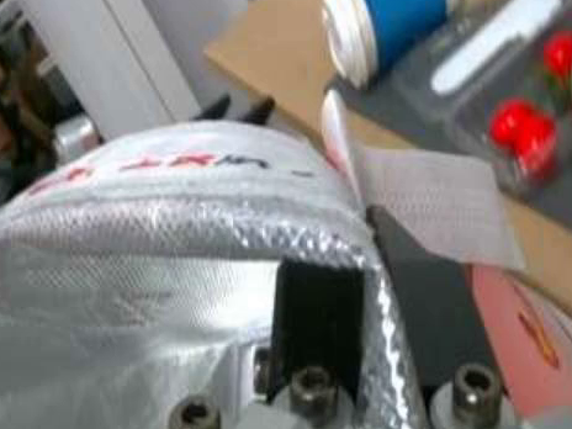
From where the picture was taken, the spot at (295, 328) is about 4.4 inches away.
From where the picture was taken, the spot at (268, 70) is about 29.7 inches away.
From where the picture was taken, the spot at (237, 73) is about 31.5 inches away.
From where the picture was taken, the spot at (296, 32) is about 30.5 inches away.
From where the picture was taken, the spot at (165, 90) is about 45.2 inches away.
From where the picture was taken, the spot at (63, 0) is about 42.6 inches away.
